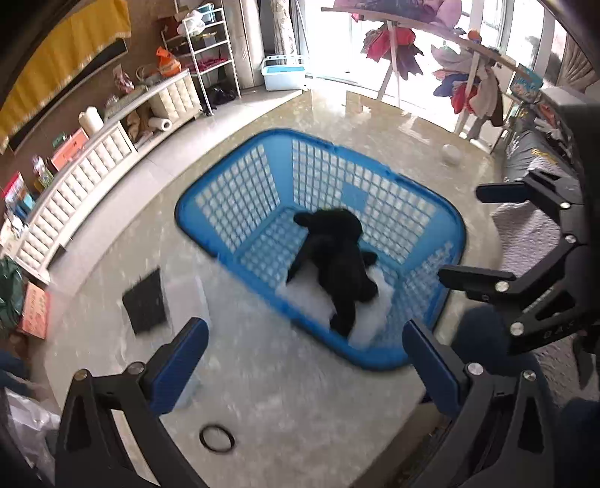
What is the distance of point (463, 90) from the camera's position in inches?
20.33

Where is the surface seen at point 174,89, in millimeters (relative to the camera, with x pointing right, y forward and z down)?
(-864, 1061, -1077)

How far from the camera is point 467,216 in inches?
13.53

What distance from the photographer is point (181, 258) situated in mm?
334

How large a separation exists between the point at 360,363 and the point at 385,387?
0.481 ft

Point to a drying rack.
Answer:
[432,29]

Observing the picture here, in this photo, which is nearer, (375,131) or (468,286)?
(468,286)

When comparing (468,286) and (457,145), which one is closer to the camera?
(468,286)

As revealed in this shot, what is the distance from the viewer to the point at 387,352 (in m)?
0.141

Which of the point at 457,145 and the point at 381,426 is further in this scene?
the point at 457,145

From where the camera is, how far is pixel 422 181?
1.267ft

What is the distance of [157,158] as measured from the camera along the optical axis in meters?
1.172

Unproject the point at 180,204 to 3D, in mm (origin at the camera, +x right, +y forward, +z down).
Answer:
(-127, 210, -49)

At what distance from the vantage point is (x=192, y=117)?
132.2 cm

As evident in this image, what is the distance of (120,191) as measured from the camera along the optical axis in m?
1.064

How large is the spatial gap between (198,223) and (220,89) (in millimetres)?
1735

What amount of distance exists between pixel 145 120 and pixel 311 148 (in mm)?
1708

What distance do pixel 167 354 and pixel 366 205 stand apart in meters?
0.256
